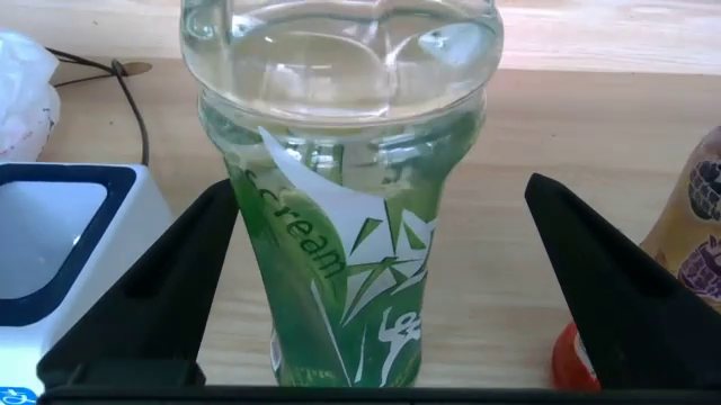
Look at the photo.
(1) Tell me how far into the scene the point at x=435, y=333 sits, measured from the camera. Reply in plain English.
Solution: The point at x=435, y=333 appears at a camera distance of 210 mm.
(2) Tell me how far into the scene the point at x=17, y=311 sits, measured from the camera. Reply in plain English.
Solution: The point at x=17, y=311 appears at a camera distance of 146 mm.
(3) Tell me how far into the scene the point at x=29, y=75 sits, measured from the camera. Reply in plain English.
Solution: The point at x=29, y=75 appears at a camera distance of 316 mm.
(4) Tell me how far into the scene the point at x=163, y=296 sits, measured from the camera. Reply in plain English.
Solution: The point at x=163, y=296 appears at a camera distance of 76 mm.
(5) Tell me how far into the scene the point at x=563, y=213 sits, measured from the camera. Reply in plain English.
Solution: The point at x=563, y=213 appears at a camera distance of 101 mm.
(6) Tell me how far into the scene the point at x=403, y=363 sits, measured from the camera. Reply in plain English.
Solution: The point at x=403, y=363 appears at a camera distance of 143 mm.
